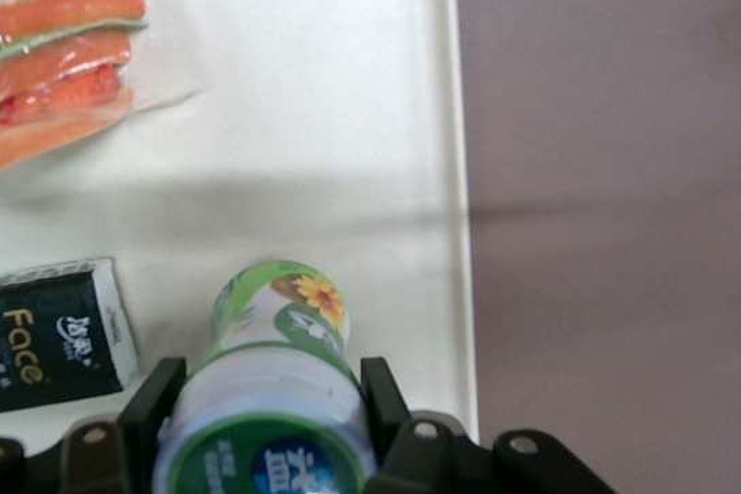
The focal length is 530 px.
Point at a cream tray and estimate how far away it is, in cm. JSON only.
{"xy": [319, 45], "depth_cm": 21.7}
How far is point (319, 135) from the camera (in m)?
0.224
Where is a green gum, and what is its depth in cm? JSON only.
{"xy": [271, 402], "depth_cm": 11.7}
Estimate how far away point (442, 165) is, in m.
0.227
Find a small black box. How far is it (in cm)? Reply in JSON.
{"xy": [28, 336], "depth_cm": 20.6}
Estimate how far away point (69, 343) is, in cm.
20.7
